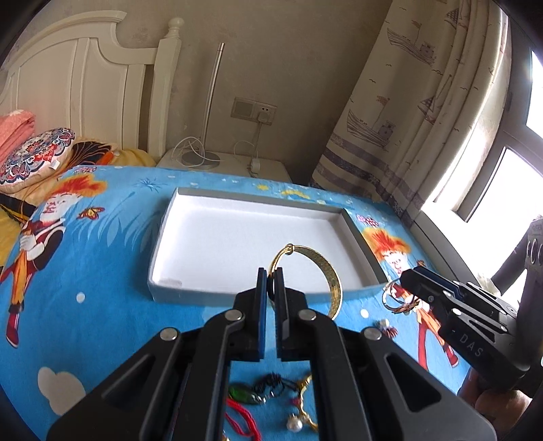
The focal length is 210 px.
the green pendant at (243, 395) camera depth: 131 mm
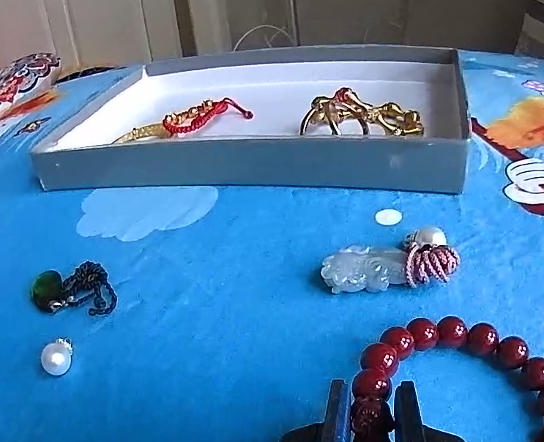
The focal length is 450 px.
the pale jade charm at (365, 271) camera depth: 174 mm
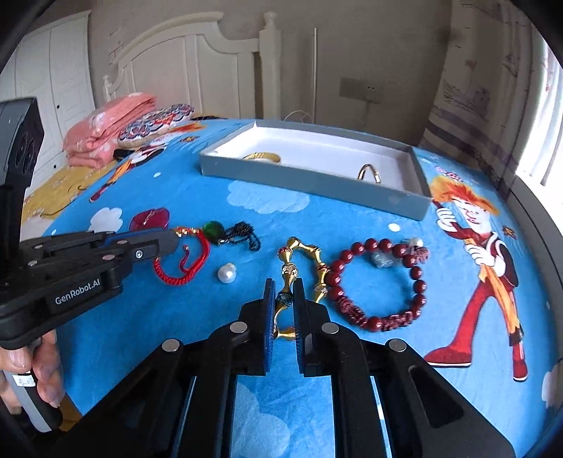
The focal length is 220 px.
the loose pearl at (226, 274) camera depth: 155 mm
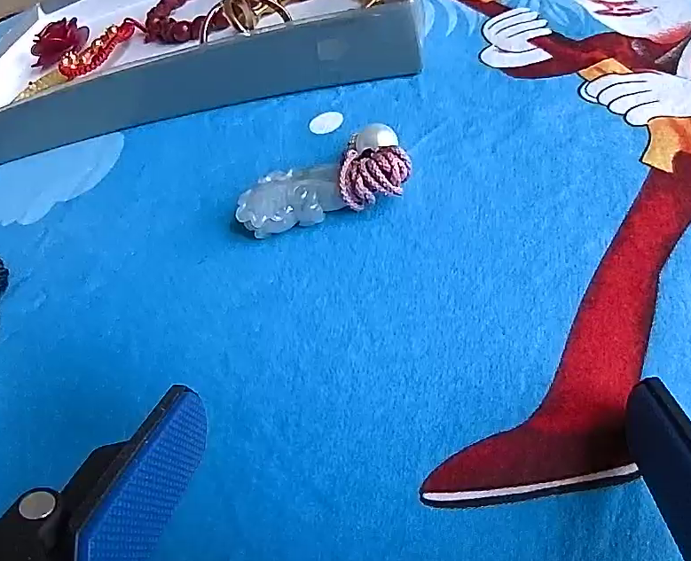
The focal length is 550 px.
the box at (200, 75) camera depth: 205 mm
